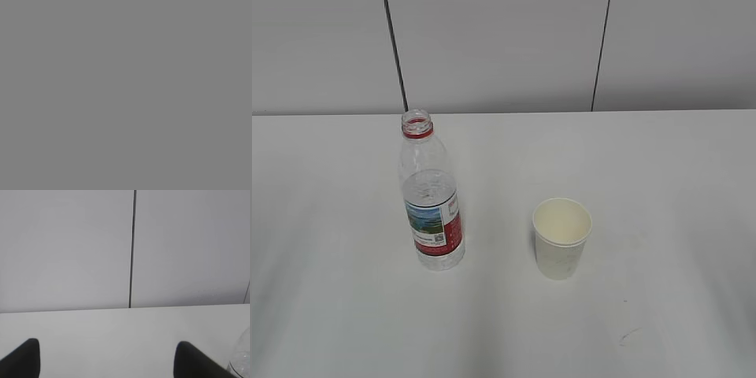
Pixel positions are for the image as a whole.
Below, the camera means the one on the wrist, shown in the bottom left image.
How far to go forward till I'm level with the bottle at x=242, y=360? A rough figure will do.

6 inches

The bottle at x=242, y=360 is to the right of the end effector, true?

yes

